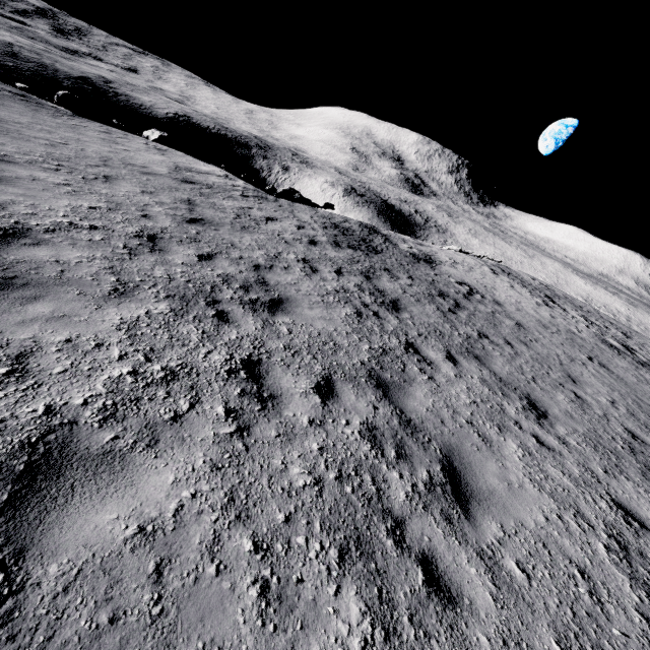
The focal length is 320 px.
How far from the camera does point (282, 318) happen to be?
5848 millimetres

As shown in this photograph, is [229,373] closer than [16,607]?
No

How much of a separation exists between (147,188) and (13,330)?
7.73m

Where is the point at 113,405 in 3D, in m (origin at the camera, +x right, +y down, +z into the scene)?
(-1.88, 0.72, 2.89)

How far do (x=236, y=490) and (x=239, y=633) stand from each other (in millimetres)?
910

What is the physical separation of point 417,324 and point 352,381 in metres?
4.19

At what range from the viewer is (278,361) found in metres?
4.56

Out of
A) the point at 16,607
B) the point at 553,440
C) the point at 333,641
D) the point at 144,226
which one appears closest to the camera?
the point at 16,607

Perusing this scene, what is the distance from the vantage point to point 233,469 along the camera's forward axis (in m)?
2.81

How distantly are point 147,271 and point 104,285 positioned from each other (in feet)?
2.95

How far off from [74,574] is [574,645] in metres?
3.76

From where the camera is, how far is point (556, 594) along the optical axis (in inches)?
120

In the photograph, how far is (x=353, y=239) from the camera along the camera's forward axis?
14.8 meters

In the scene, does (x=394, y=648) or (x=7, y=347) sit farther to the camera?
(x=7, y=347)

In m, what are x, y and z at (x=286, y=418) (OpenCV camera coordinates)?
(-0.43, 1.05, 3.63)

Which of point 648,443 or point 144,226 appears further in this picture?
point 648,443

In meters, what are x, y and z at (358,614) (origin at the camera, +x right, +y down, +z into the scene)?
(0.23, 1.99, 2.23)

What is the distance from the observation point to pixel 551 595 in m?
3.01

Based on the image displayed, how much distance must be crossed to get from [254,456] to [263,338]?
7.21 feet

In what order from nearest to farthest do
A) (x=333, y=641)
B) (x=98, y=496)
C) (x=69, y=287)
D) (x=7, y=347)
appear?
(x=333, y=641), (x=98, y=496), (x=7, y=347), (x=69, y=287)

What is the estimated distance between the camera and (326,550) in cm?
254

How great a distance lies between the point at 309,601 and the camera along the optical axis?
219 centimetres

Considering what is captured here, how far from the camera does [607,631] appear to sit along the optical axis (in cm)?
291
